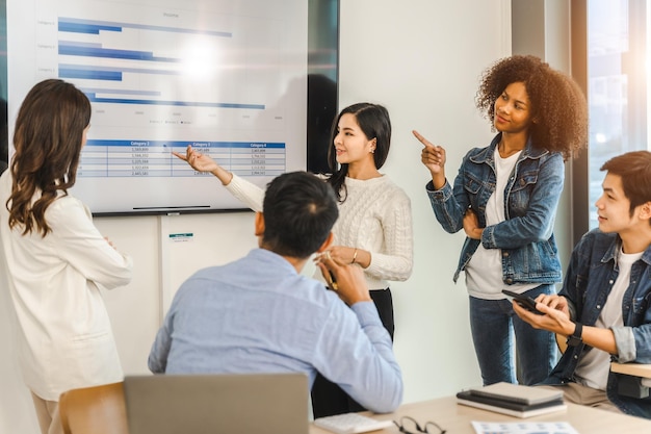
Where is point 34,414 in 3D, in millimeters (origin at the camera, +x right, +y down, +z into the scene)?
(-1065, 724, 2840)

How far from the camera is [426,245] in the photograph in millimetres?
3908

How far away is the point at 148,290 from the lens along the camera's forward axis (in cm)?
311

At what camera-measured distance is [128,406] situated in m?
1.39

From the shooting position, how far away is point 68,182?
233 cm

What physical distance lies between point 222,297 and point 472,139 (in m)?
2.67

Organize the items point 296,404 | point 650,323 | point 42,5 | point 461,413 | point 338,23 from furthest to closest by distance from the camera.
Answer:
point 338,23 → point 42,5 → point 650,323 → point 461,413 → point 296,404

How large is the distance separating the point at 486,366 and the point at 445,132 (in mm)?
1308

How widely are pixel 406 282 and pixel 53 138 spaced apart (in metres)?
2.02

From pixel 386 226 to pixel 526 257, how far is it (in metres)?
0.58

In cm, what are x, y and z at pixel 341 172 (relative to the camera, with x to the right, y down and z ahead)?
(6, -17, 295)

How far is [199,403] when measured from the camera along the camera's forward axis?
1.36 metres

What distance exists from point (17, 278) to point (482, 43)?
8.70ft

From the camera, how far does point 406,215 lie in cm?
281

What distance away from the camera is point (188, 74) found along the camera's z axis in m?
3.07

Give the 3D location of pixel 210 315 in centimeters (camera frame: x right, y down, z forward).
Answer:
(-24, 20, 159)

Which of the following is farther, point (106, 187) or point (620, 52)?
point (620, 52)

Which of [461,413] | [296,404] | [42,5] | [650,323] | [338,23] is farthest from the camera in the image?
[338,23]

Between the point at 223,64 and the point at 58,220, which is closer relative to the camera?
the point at 58,220

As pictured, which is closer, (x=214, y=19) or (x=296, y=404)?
(x=296, y=404)

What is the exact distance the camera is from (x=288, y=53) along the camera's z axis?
130 inches

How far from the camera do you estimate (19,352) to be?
2.43 m

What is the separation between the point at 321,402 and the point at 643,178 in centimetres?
126
